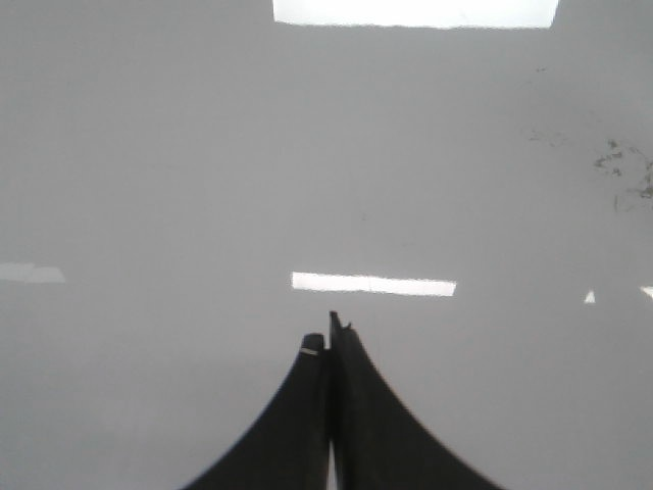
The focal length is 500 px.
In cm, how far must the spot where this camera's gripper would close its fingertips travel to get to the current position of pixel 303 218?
26.7

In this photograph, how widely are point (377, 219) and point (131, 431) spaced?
231 millimetres

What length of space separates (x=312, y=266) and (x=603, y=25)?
300mm

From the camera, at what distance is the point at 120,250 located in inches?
14.82

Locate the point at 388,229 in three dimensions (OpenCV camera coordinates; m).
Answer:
(0.049, -0.003, 0.377)

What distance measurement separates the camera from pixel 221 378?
0.361 meters

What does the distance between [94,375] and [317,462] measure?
34.6cm

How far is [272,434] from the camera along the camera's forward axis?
0.242ft

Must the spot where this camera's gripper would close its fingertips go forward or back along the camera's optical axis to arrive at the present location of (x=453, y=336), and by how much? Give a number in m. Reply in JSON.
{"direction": "forward", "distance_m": 0.248}

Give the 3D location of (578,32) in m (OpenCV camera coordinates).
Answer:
(0.201, -0.159, 0.401)

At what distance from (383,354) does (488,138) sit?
0.600 feet

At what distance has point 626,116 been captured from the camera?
389 mm

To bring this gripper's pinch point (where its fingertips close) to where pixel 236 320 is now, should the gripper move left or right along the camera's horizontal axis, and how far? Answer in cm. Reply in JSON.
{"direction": "left", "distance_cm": 6.7}

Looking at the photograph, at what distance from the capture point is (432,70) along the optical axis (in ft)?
1.303

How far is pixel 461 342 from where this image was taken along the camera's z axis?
36.3 centimetres

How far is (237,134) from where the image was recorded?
39.0 centimetres

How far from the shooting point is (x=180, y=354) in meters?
0.364

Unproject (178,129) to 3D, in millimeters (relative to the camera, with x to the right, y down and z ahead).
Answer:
(-113, -81, 391)

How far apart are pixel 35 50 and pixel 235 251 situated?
0.229m

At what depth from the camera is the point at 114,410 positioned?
1.176 ft

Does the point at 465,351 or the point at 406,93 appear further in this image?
the point at 406,93

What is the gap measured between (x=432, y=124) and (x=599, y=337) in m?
0.197

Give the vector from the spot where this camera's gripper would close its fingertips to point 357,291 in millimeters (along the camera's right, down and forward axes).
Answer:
(22, 11, 254)

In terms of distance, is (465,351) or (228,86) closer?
(465,351)
